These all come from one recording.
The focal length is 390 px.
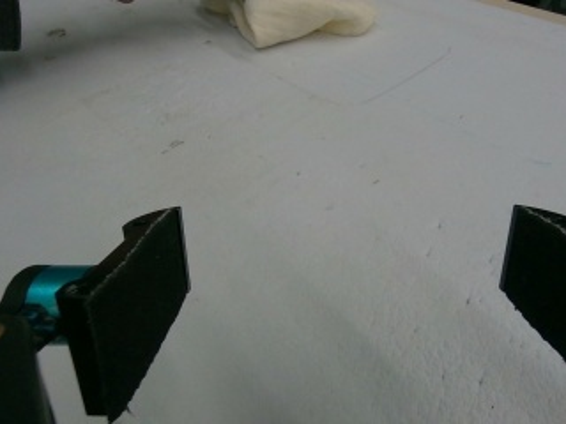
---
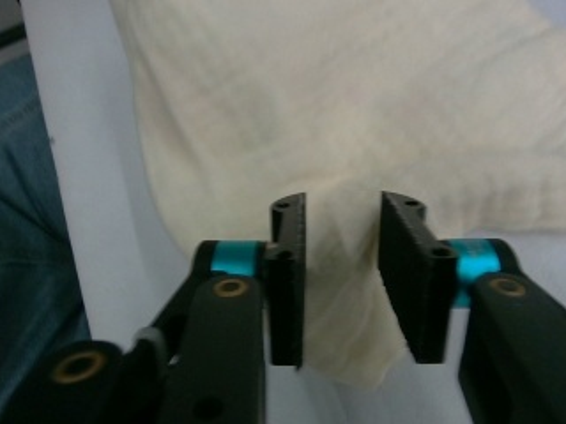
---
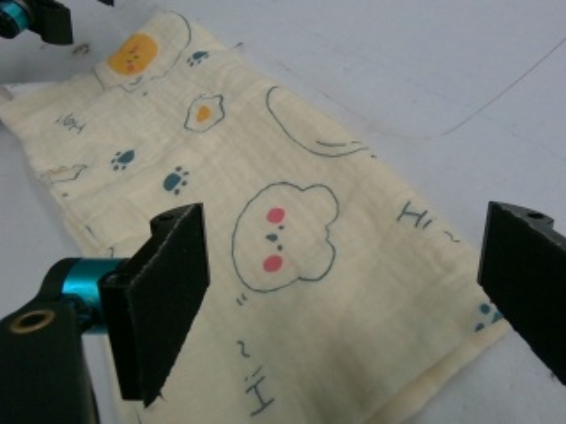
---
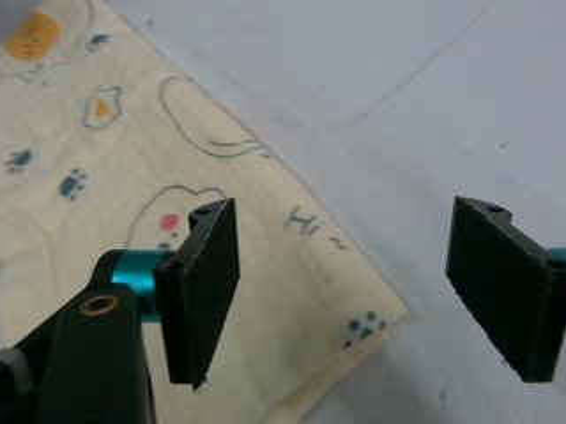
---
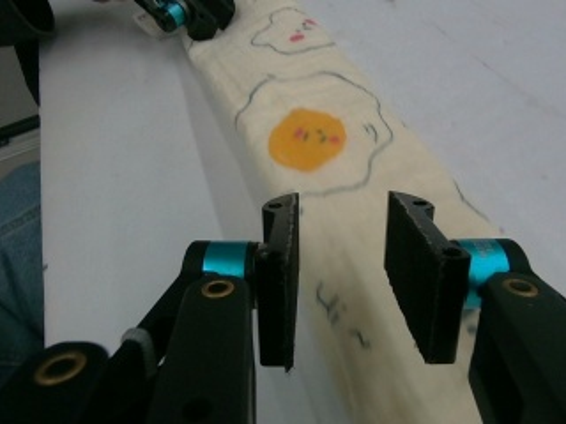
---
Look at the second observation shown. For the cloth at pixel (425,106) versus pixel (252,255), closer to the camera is pixel (252,255).
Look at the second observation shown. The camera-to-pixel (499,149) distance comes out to one hundred twenty-eight millimetres.
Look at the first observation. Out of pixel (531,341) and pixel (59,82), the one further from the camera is pixel (59,82).
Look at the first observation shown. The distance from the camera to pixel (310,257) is one hundred eighty-one millimetres.
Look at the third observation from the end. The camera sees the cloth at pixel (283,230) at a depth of one hundred seventy-three millimetres.
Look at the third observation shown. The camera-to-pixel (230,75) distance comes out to two hundred twenty-five millimetres.
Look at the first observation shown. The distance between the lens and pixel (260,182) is two hundred seventeen millimetres.
